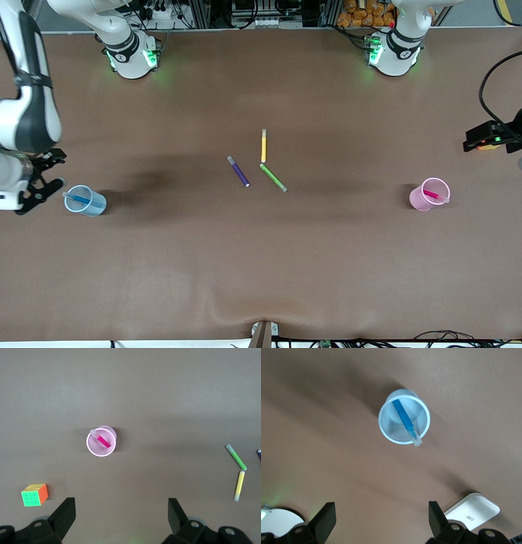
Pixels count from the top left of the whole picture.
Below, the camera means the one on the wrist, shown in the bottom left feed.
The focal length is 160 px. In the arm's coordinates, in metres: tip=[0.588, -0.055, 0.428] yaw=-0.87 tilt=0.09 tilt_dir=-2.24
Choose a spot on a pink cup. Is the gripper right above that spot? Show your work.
Pink cup: pixel (94, 450)
Going straight down, the gripper lands at: (126, 444)
Gap right in the image ~ -0.105 m
Gap up in the image ~ -0.007 m
Image right, in the arm's axes = (cos(yaw), sin(yaw)) = (cos(-0.87), sin(-0.87)) = (0.645, -0.764)
Image up, in the arm's axes = (-sin(yaw), cos(yaw)) = (0.764, 0.645)
Move = gap right * image right + gap up * image up = -0.105 * (0.645, -0.764) + (-0.007) * (0.764, 0.645) = (-0.073, 0.076) m
New position = tip + move = (0.588, -0.055) + (-0.073, 0.076) = (0.515, 0.021) m
Length of the move = sqrt((-0.073)**2 + 0.076**2) = 0.105 m
Lined up (within 0.02 m)? 0.105 >= 0.02, so no
